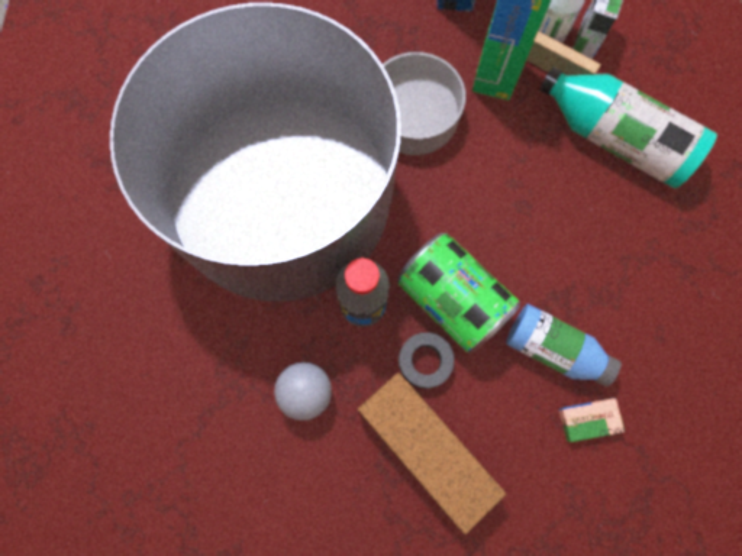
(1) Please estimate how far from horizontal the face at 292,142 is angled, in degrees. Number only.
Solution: 0
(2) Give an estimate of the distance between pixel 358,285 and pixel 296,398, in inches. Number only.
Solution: 5.2
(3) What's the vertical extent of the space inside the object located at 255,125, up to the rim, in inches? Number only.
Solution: 6.2
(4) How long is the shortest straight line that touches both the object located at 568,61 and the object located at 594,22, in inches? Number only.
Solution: 1.0
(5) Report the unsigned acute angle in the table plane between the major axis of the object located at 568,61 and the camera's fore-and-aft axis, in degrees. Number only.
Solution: 58
